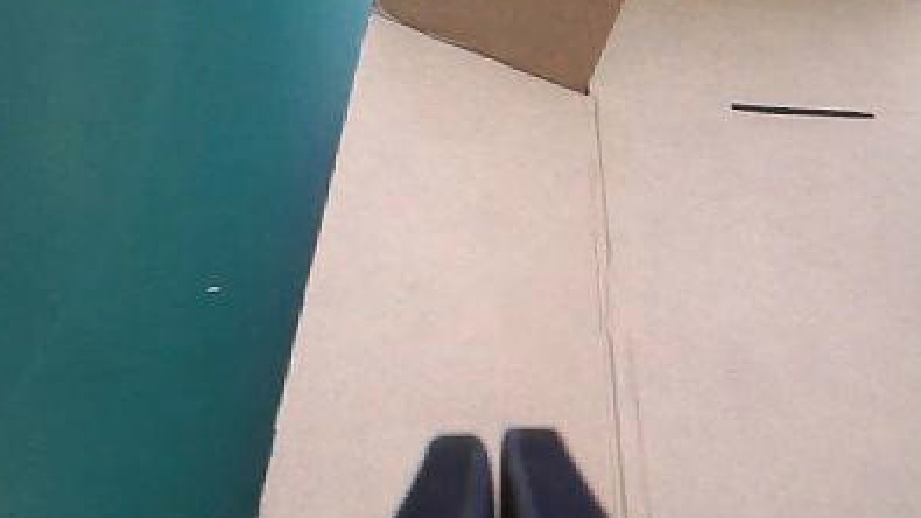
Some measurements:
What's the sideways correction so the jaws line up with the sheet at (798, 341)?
10.5 cm to the right
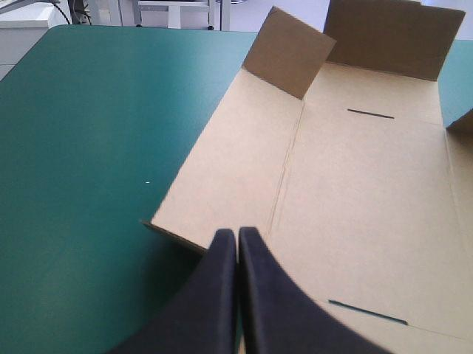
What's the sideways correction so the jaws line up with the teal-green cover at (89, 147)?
16.8 cm to the left
